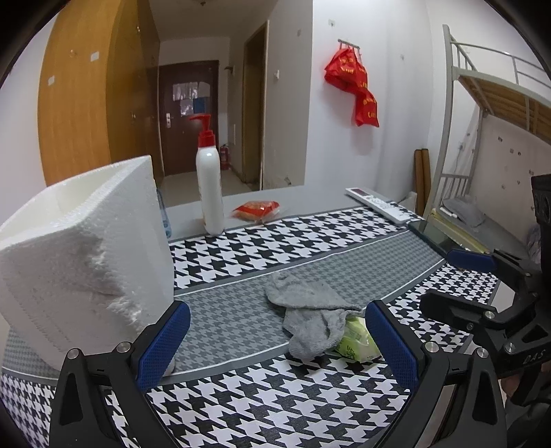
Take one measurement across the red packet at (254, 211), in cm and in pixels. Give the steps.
Physical size ≈ 8.5 cm
Opposite edges: (232, 211), (276, 211)
Size in the image = 276 − 232 = 44 px
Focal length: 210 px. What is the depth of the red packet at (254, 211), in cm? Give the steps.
Depth = focal length × physical size ÷ size in the image = 210 × 8.5 ÷ 44 = 40.6 cm
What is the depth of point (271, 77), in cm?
149.6
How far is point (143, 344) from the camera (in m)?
0.066
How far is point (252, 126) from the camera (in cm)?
244.6
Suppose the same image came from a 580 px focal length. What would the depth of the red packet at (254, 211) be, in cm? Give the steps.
Depth = focal length × physical size ÷ size in the image = 580 × 8.5 ÷ 44 = 112.0 cm
